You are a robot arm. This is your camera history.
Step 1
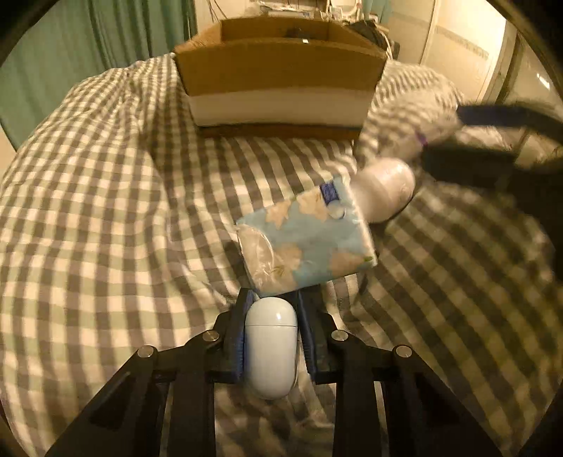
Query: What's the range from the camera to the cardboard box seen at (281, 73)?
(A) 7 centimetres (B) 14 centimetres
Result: B
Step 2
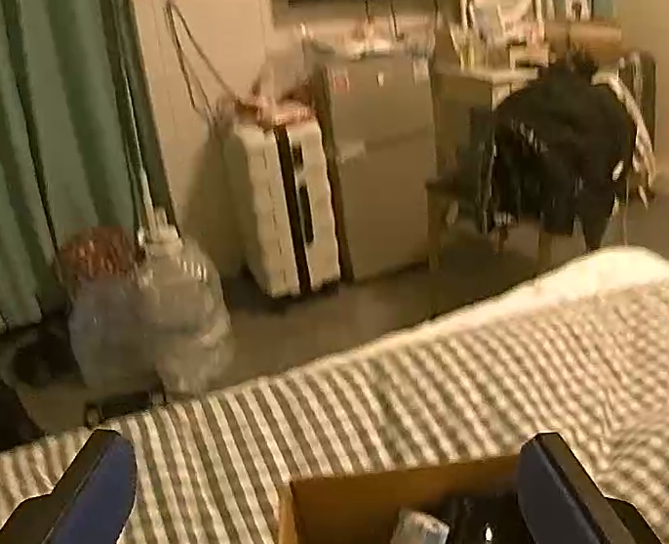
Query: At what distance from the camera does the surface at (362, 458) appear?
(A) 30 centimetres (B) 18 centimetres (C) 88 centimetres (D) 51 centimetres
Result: D
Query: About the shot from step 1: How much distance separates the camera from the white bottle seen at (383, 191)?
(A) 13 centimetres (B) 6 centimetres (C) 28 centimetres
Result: A
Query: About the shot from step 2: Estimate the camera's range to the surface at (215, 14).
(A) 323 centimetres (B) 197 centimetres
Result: B
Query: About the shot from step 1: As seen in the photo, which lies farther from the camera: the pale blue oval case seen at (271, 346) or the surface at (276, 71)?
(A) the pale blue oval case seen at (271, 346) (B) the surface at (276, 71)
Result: B
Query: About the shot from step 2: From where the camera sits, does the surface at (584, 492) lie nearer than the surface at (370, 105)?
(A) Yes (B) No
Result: A
